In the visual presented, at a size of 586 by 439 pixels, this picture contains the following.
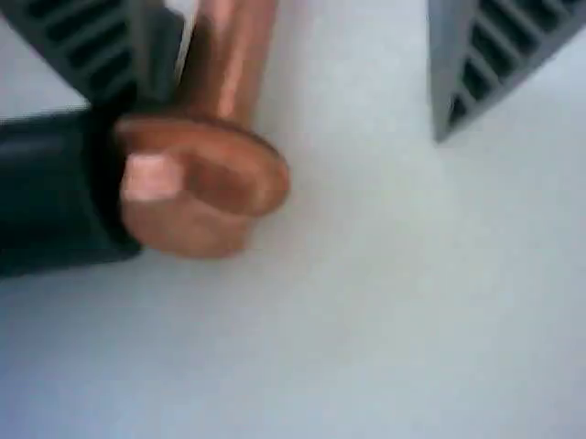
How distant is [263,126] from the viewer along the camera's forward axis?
0.112 m

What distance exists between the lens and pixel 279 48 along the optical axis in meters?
0.105

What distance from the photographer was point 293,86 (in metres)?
0.108

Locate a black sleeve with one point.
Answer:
(46, 206)

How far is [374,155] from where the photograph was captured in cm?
11.4
